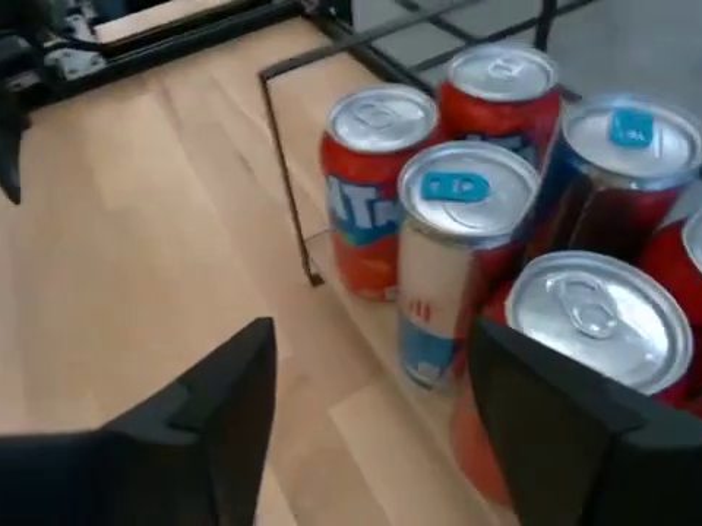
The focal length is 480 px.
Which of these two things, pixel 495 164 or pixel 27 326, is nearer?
pixel 495 164

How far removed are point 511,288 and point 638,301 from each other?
3.9cm

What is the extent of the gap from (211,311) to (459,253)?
0.798 ft

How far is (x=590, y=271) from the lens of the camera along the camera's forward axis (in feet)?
0.543

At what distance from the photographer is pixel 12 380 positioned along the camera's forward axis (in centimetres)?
33.6

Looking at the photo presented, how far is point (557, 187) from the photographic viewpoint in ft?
0.657

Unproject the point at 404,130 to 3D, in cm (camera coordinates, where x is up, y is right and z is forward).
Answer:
(6.2, 2.4, 22.1)

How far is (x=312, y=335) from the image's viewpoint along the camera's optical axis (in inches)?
13.48

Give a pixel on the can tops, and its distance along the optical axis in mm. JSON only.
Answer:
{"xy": [457, 190], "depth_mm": 178}

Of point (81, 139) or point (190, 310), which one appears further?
point (81, 139)

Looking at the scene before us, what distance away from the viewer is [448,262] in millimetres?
179

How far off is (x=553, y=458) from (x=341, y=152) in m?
0.174

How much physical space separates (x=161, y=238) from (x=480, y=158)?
318 mm

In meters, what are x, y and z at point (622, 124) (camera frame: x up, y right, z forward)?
(0.055, 0.107, 0.191)

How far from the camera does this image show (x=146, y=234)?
42.0 centimetres

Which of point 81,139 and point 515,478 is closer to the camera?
point 515,478

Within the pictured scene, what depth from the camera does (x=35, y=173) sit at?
1.618 feet

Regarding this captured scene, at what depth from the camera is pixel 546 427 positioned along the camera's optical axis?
0.247ft
